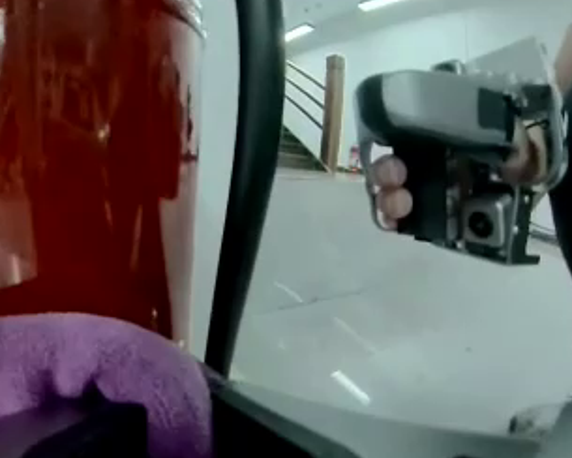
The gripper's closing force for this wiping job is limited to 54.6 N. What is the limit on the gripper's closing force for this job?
54.6 N
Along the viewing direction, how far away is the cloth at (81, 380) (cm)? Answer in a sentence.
The image puts the cloth at (81, 380) at a depth of 6.2cm.
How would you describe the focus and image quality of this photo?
The image is somewhat soft and low in resolution, with limited fine detail.
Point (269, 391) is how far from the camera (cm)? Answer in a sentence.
In this image, the depth of point (269, 391) is roughly 39.8cm.
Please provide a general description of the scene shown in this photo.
A glossy red cylindrical object stands at the left, beside a dark, curved, tube-like strip. At the right, a hand holds a grey and black device with a lens-like part. Behind them are a pale floor, a white wall and a staircase with a wooden post.
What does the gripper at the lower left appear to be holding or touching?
A purple, fabric-like item
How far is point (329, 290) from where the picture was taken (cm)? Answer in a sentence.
The camera sees point (329, 290) at a depth of 72.6cm.
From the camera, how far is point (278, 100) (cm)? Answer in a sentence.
Point (278, 100) has a depth from the camera of 8.0cm.
